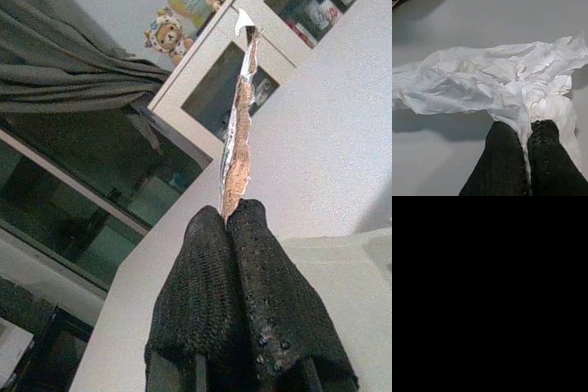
Is the crumpled white tissue paper at (482, 81) nearer to the camera than the surface at (507, 12), or the other way round?
=> crumpled white tissue paper at (482, 81)
how far between the surface at (427, 53) and the surface at (518, 99)
Measure in mm. Number only.
=> 60
Find the depth of the surface at (427, 53). Measure in mm. Number only.
=> 141
What's the depth of the surface at (414, 75) in this frame in mm? Number only.
=> 121
distance from the surface at (507, 12) to the crumpled white tissue paper at (482, 81) in mm? Number only.
=> 92
